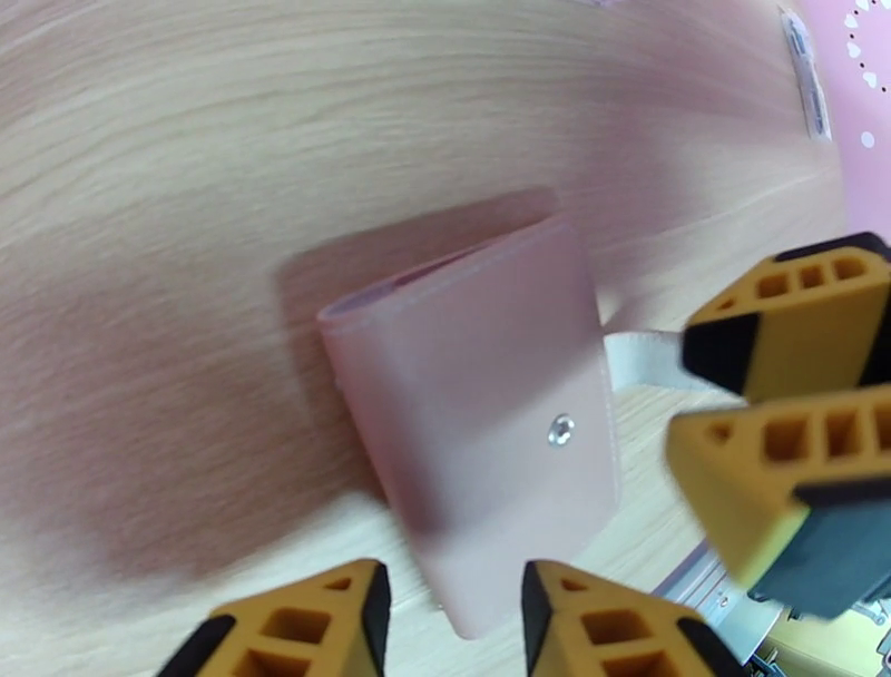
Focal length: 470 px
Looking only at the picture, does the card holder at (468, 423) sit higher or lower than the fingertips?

The card holder at (468, 423) is higher in the picture.

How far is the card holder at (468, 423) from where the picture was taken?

Looks like 10.2 cm.

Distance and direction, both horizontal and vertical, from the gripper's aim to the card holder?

Shift it 0.2 cm right and 2.2 cm up.

